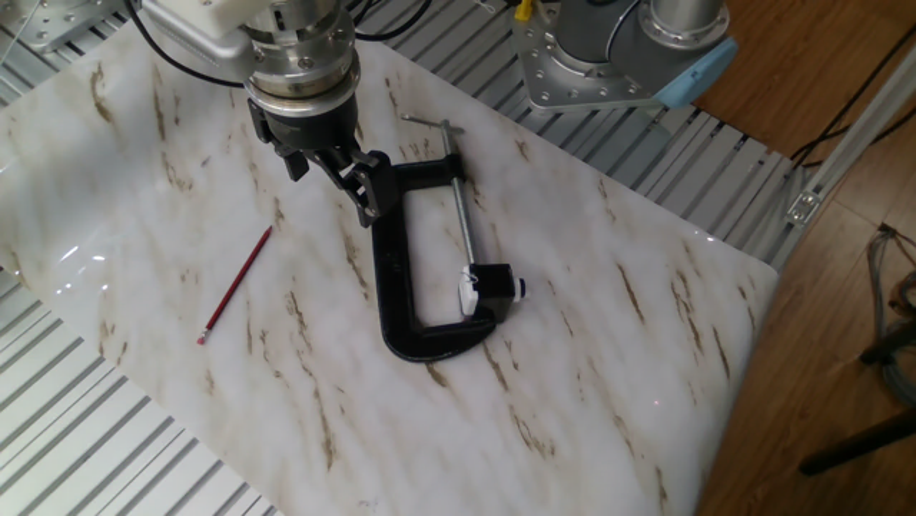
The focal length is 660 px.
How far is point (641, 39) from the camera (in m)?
0.863
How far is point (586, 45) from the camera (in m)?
0.966
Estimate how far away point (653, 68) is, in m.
0.877
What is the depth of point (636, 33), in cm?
87.8
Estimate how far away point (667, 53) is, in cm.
84.4
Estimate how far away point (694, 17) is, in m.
0.793
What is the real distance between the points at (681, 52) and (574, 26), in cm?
18.1
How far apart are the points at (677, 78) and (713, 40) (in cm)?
6.1
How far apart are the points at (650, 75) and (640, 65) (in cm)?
2.0
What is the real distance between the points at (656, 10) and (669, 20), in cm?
2.2
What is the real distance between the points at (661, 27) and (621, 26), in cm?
8.1
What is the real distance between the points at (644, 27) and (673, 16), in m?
0.050
